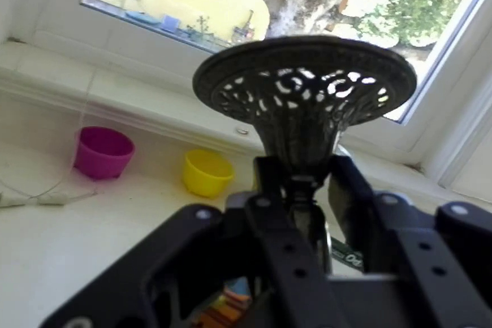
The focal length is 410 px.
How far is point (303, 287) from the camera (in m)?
0.083
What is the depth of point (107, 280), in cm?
9.2
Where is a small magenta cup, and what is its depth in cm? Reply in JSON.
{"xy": [101, 161], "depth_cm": 40.1}
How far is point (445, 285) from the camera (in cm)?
8.4
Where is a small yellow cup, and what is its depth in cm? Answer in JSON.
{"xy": [205, 178], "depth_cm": 44.8}
